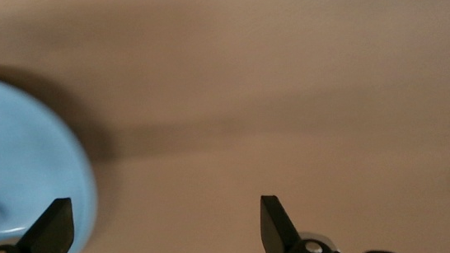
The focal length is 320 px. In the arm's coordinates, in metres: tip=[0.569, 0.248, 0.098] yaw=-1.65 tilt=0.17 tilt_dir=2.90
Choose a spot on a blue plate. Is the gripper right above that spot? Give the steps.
Blue plate: at (2, 156)
Where the gripper would land: (177, 124)
Gap right in the image ≈ -0.147 m
Gap up in the image ≈ -0.025 m
Image right, in the arm's axes = (cos(yaw), sin(yaw)) = (cos(-1.65), sin(-1.65)) = (-0.079, -0.997)
Image up, in the arm's axes = (-sin(yaw), cos(yaw)) = (0.997, -0.079)
Move = gap right × image right + gap up × image up = -0.147 × (-0.079, -0.997) + (-0.025) × (0.997, -0.079) = (-0.013, 0.149) m
New position = tip + move = (0.569, 0.248) + (-0.013, 0.149) = (0.556, 0.397) m
Length of the move = √((-0.013)² + 0.149²) = 0.150 m
Lined up (within 0.02 m)? 0.150 ≥ 0.02, so no
